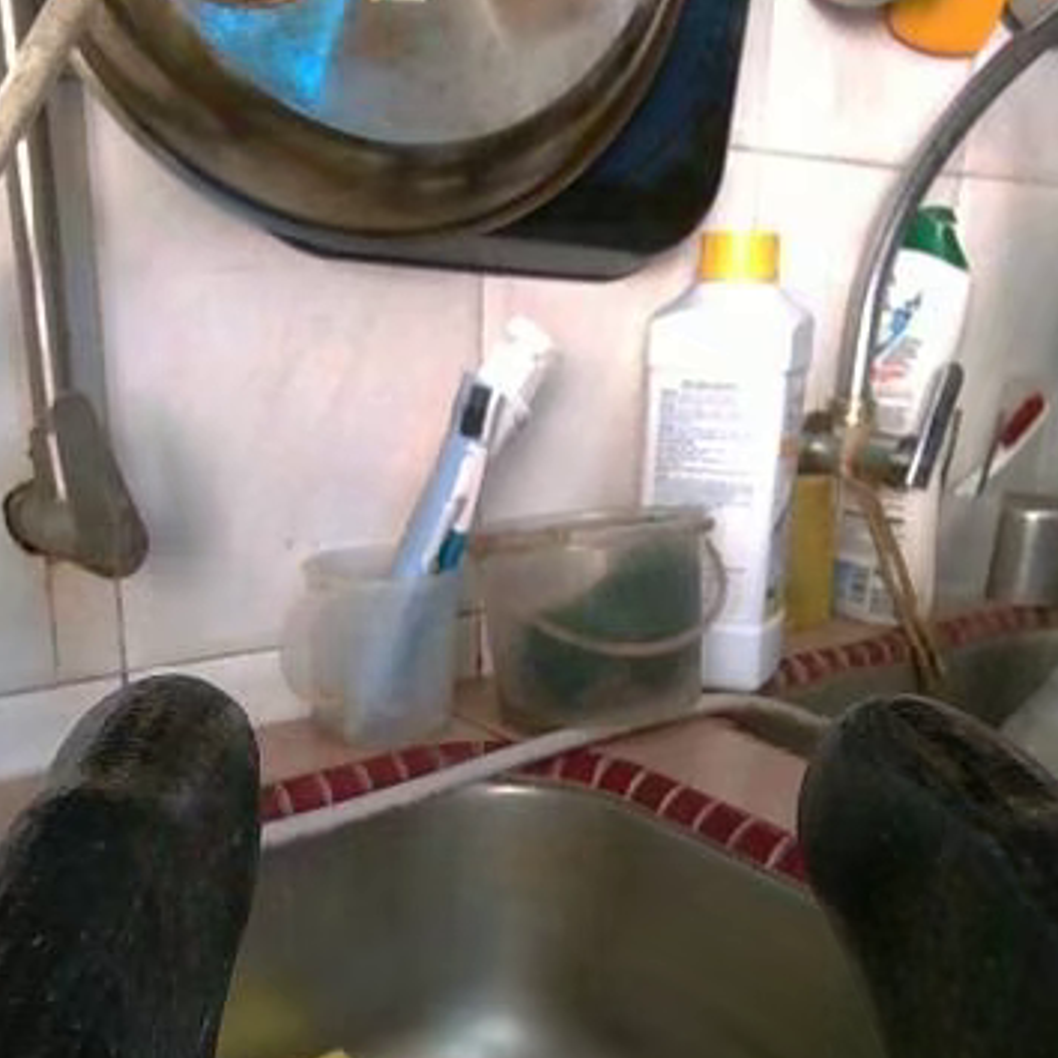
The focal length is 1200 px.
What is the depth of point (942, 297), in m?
0.70
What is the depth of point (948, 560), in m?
0.77
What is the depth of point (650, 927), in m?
0.51
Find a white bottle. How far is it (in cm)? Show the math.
Location: (727, 351)
Edges: (645, 452), (794, 466)
Span in pixels = √((794 - 645)² + (466 - 452)²) = 150 px
True span ≈ 7.3 cm
Depth = focal length · true span / span in pixels = 1200 · 7.3 / 150 = 58.4 cm
